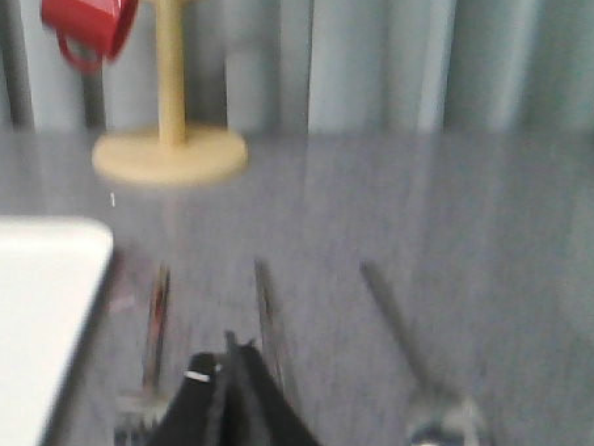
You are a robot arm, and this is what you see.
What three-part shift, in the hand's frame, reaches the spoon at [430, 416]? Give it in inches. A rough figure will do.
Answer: right: 4 in, down: 4 in, forward: 6 in
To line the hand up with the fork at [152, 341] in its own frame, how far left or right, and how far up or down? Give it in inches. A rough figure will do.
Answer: left: 2 in, down: 4 in
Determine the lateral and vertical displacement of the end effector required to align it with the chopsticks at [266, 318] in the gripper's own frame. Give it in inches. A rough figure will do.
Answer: right: 1 in, down: 4 in
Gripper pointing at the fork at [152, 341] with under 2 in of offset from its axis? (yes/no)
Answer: no
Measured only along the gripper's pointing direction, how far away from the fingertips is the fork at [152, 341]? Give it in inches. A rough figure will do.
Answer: approximately 8 in
